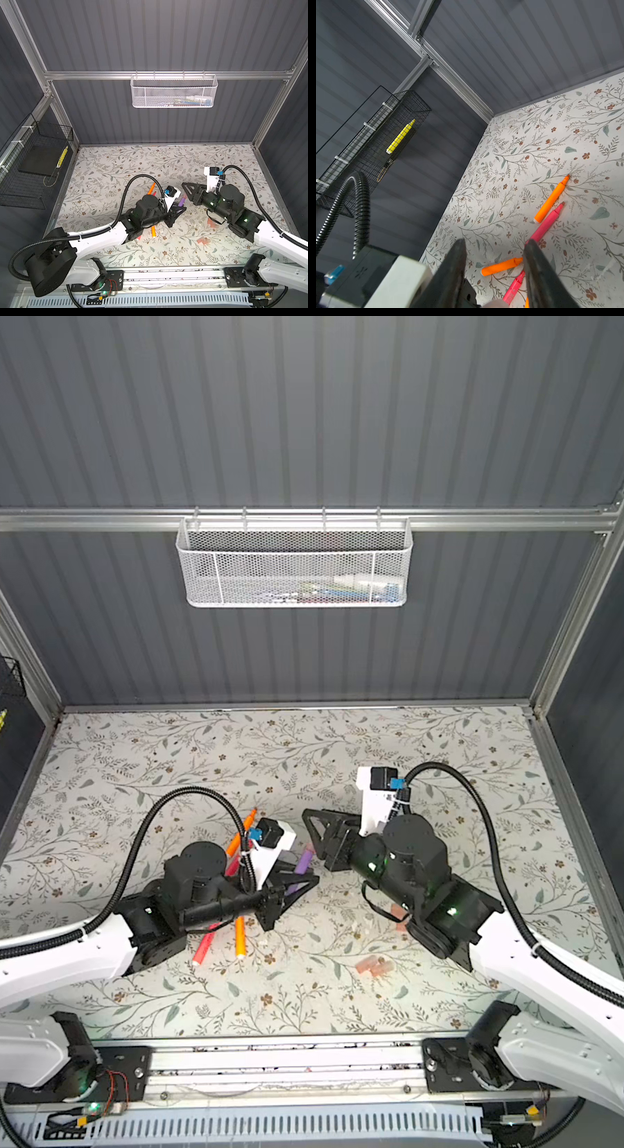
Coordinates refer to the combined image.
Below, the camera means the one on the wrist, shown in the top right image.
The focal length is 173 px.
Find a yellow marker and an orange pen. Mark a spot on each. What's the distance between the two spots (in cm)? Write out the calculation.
Yellow marker: pixel (400, 137), depth ≈ 51.4 cm
Orange pen: pixel (551, 199), depth ≈ 37.1 cm
Gap in the image plane ≈ 42.3 cm
Depth gap = 51.4 − 37.1 = 14.3 cm
Distance = √(gap in the image plane² + depth gap²) = √(42.3² + 14.3²) = 44.7 cm
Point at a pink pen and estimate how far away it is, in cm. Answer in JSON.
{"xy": [547, 224], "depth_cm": 35.0}
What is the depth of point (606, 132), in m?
0.382
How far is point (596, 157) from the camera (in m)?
0.367
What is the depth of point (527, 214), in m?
0.407
